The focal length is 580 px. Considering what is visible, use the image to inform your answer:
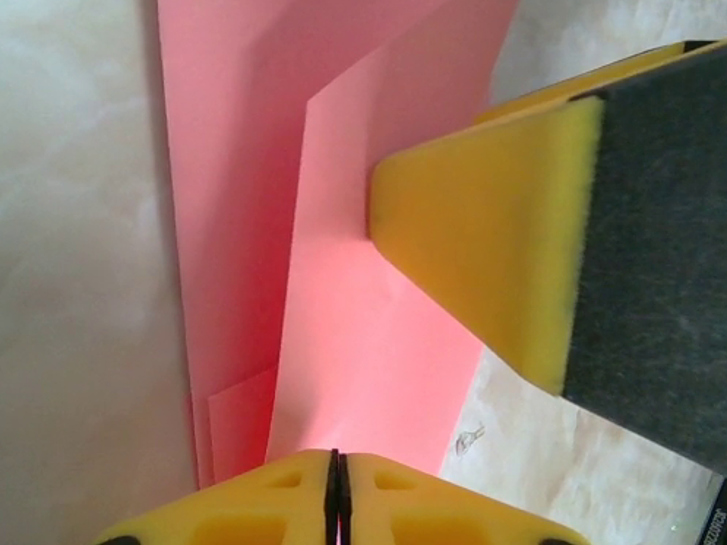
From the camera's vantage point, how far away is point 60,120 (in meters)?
0.077

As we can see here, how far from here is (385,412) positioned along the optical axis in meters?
0.127

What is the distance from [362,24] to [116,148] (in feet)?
0.194

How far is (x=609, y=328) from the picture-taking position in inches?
2.67

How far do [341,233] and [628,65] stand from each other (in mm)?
75

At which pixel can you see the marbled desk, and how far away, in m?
[9, 206], 0.073 m

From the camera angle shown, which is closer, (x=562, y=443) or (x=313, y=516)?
(x=313, y=516)

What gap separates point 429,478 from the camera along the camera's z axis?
81 mm

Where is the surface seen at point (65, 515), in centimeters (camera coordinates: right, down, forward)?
(-4.3, 3.5, 8.1)

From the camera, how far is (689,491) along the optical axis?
13.20 inches

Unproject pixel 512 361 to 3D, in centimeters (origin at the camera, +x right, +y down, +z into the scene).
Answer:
(1.9, 1.2, 7.6)

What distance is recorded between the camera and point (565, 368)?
0.072m

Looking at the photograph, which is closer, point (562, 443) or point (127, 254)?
point (127, 254)

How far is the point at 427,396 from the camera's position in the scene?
0.138 metres

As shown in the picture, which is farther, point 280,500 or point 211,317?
point 211,317

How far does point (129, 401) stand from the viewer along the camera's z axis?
87 mm

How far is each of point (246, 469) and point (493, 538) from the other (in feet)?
0.177
